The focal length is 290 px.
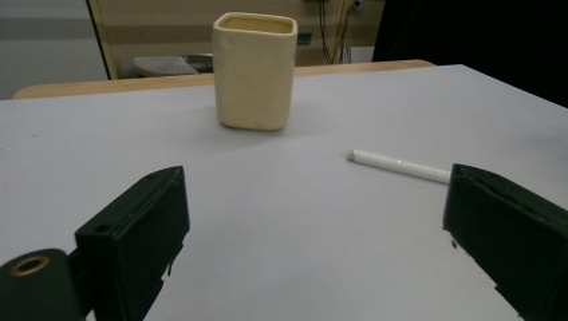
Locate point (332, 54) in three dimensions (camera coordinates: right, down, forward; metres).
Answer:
(0.289, -0.638, 1.735)

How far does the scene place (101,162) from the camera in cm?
27.3

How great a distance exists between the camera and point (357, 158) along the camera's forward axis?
1.003ft

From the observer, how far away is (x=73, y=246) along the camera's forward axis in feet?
0.655

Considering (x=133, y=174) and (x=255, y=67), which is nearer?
(x=133, y=174)

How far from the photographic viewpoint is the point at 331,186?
27.5 cm

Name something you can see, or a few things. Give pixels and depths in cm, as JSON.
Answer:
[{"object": "cup", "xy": [255, 71], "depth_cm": 28.8}, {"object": "pen", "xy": [401, 165], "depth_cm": 29.9}]

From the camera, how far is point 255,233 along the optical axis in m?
0.223

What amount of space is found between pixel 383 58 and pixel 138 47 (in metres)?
1.198

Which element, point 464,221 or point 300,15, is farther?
point 300,15

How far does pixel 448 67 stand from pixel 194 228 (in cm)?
62.7

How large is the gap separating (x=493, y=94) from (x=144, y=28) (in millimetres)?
1304

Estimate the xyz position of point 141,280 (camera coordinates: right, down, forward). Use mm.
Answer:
(-33, 28, 67)

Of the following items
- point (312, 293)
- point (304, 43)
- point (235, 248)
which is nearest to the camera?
point (312, 293)

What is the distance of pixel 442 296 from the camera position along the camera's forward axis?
0.640 ft

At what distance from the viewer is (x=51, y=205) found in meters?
0.227

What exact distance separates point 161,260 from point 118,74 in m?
1.511

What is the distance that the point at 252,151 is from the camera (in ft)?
1.009
